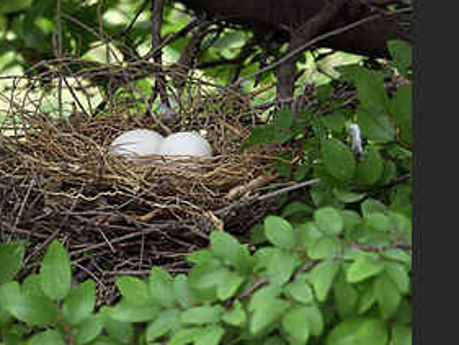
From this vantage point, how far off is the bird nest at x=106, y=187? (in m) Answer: 0.84 meters.
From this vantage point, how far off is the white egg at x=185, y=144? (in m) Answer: 0.90 meters.
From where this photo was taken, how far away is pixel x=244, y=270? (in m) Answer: 0.64 meters.
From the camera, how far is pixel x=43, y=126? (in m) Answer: 0.92 meters.
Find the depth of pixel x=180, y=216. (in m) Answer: 0.81 meters.
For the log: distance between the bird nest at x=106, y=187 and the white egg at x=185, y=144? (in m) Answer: 0.08 meters.
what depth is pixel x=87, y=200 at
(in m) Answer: 0.81 meters.
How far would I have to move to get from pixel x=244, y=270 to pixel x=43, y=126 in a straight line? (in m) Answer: 0.30 meters.
